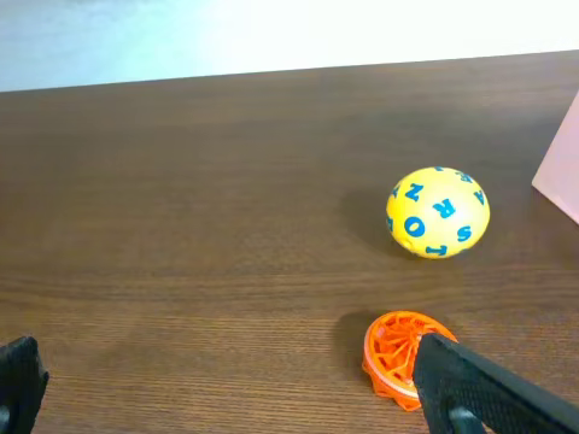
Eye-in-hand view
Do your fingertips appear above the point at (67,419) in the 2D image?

Yes

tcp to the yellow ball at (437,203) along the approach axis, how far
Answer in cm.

16.2 cm

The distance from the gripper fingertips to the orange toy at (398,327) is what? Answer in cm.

16.6 cm

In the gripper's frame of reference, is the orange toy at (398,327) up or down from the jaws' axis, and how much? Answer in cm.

Down by 8.5 cm

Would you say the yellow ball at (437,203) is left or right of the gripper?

Right

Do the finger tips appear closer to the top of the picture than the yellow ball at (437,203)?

No

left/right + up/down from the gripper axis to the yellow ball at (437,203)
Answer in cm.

Right by 13.3 cm; down by 3.1 cm

